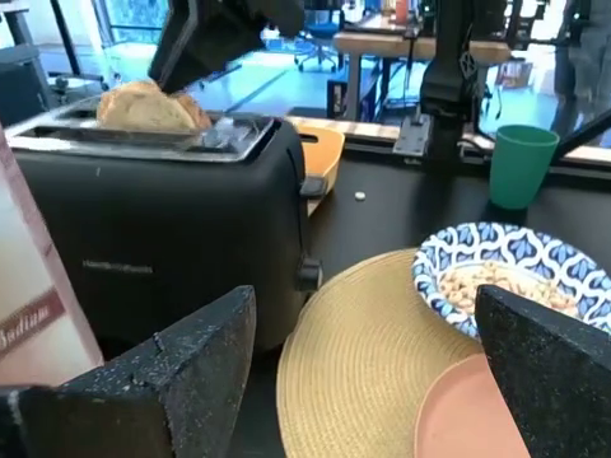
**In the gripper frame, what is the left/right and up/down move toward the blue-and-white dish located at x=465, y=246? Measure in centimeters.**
right by 13.9 cm; down by 11.3 cm

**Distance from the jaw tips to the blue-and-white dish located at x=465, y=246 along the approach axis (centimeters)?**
32.5 cm

